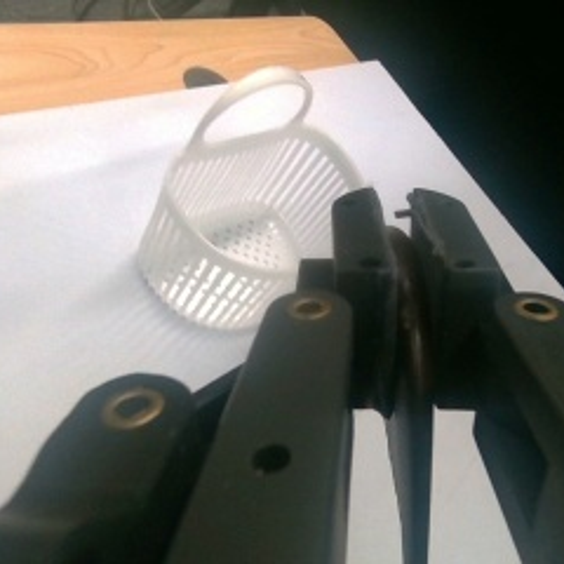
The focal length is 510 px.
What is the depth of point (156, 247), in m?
0.296
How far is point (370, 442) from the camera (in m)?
0.364
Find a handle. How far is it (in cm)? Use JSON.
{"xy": [278, 76], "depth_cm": 27.5}
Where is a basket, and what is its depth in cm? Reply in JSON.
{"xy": [254, 184], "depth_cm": 37.1}
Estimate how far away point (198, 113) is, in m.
0.428
